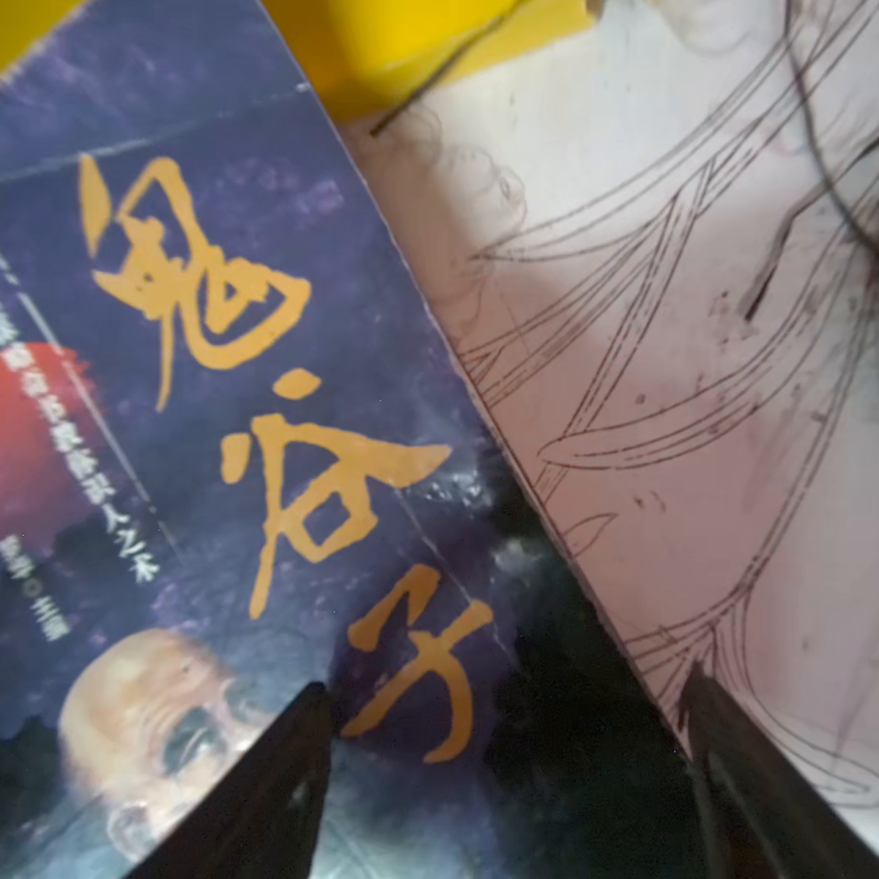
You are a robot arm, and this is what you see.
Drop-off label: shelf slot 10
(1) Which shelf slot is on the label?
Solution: The label says shelf slot 10.
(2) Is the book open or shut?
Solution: Shut
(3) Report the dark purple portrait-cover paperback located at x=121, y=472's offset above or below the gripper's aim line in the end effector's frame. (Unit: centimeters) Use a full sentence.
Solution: The end-effector-frame vertical offset from the gripper line to the dark purple portrait-cover paperback located at x=121, y=472 comes out to 3.7 centimeters up.
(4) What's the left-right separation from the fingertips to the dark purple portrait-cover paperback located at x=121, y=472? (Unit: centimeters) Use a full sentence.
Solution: The lateral offset of the dark purple portrait-cover paperback located at x=121, y=472 from the gripper fingertips is 7.8 centimeters to the left.
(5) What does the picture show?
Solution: A dark purple book with large golden Chinese characters and a bald man's face on its cover lies on a pale surface with line drawings of leaves, between two dark gripper fingers.
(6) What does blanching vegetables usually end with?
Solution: A dip in ice water
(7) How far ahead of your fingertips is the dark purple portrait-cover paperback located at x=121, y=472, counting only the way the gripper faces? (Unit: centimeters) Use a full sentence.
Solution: Only counting the approach direction, the dark purple portrait-cover paperback located at x=121, y=472 is forward of the fingertip plane by 2.1 centimeters.
